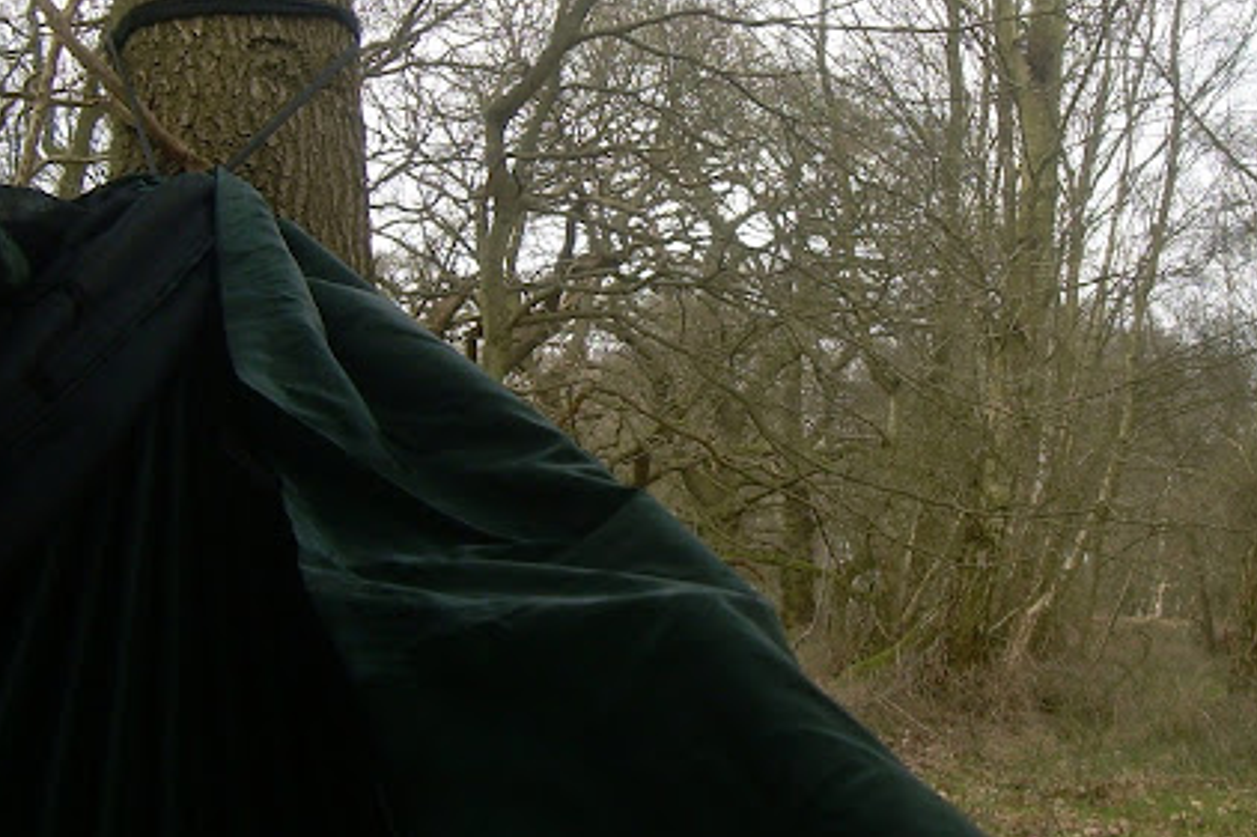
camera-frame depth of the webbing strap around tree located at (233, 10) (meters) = 2.16
